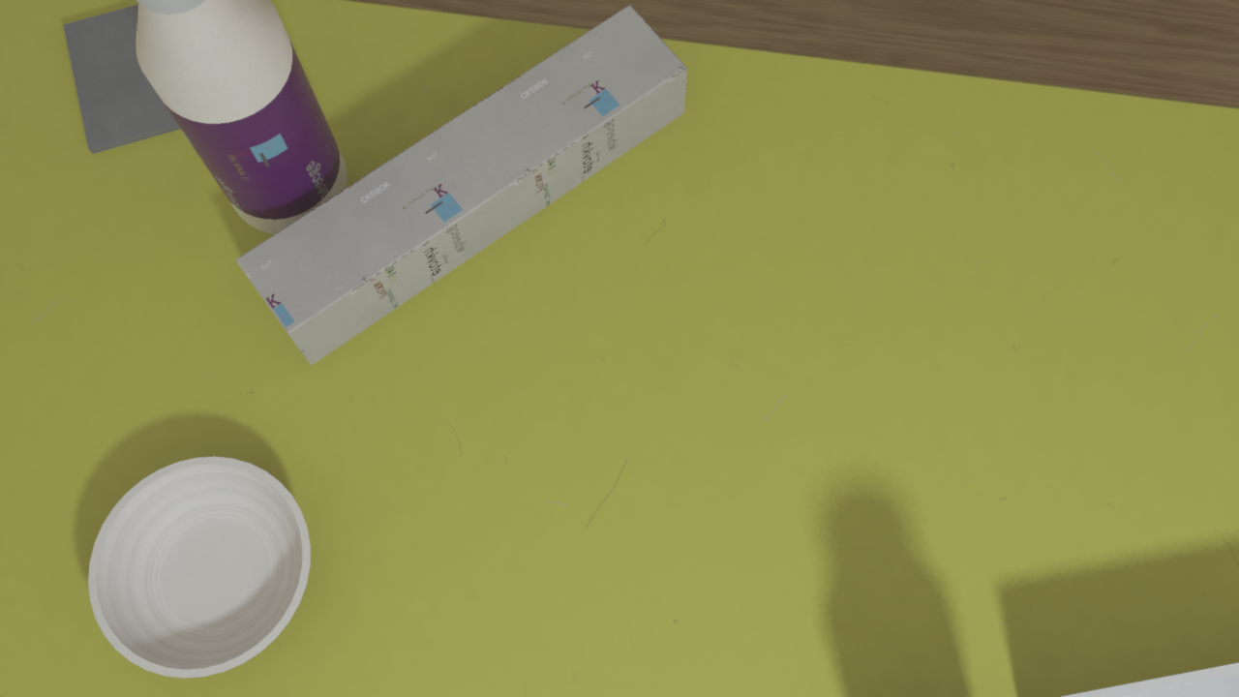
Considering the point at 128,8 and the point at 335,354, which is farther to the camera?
the point at 128,8

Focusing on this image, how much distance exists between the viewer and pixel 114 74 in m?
0.56

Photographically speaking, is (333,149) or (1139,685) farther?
(333,149)

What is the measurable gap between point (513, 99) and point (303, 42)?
12.3 centimetres

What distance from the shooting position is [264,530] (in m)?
0.49

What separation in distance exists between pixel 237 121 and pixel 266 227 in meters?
0.09

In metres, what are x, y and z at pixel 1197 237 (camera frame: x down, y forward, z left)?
(-0.048, 0.537, -0.251)

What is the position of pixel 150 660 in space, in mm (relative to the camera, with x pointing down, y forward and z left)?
(116, 458, 174)

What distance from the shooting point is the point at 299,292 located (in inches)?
19.31

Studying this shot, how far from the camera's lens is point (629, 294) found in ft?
1.74

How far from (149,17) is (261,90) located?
4.6 centimetres

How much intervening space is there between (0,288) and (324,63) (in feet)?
0.57

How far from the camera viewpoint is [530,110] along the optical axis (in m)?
0.52

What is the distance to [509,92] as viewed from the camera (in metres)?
0.52

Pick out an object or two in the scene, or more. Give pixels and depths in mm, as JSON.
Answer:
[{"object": "box", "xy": [467, 184], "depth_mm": 506}]

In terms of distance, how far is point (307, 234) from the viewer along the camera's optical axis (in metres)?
0.50

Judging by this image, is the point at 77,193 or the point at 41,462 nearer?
the point at 41,462

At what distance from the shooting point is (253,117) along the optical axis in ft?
1.50
